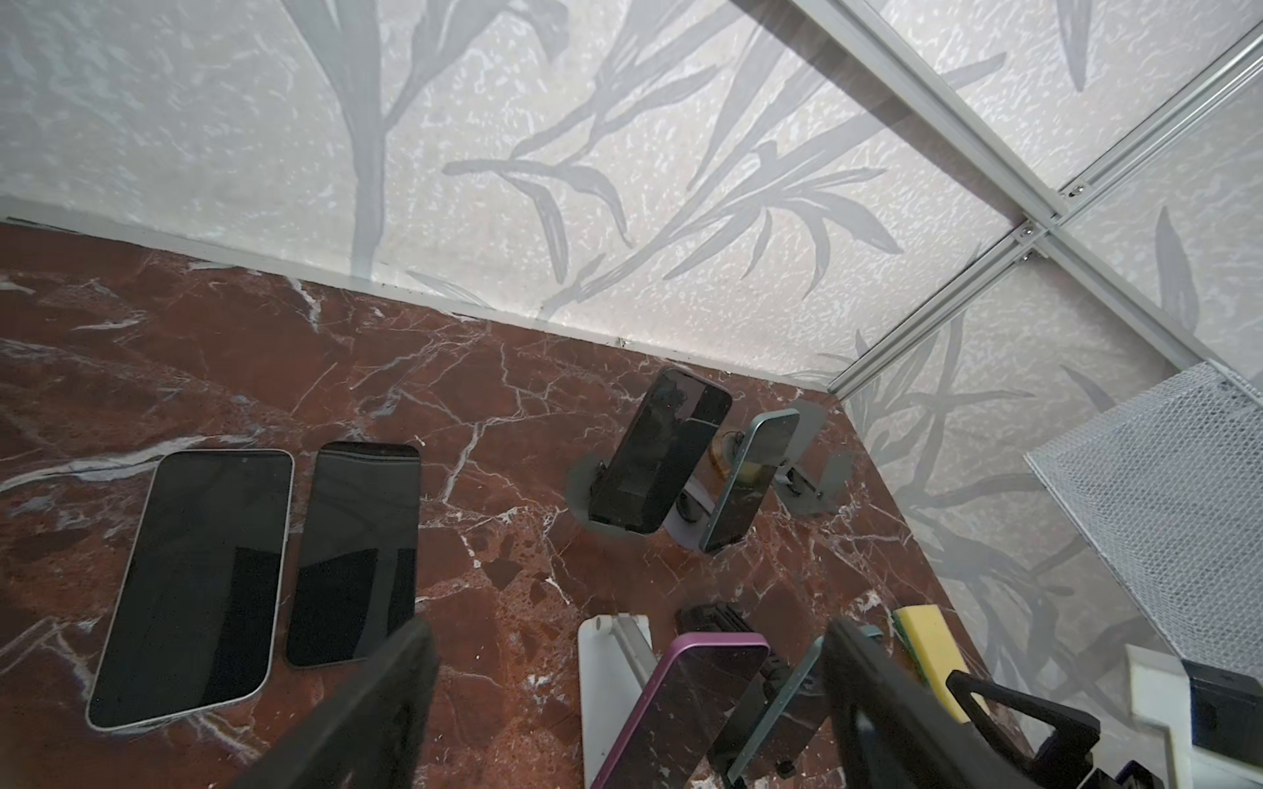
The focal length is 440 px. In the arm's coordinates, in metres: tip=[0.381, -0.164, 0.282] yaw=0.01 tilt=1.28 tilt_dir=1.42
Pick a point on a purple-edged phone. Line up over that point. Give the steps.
Purple-edged phone: at (708, 667)
Going straight down, the gripper lands at: (412, 786)
Error right in the image ≈ 0.124 m
Error up in the image ≈ 0.043 m
Image right, in the arm's axes = (cos(yaw), sin(yaw)) = (cos(0.01), sin(0.01)) = (1.000, 0.010)
Image up, in the arm's axes = (-sin(yaw), cos(yaw)) = (-0.010, 1.000)
Move = error right * image right + error up * image up = 0.124 * (1.000, 0.010) + 0.043 * (-0.010, 1.000) = (0.124, 0.044) m
Target = tip + move = (0.381, -0.164) + (0.124, 0.044) = (0.505, -0.120) m
Distance to move = sqrt(0.124^2 + 0.044^2) = 0.132 m
Lined up before moving (within 0.02 m)? 0.132 >= 0.02, so no
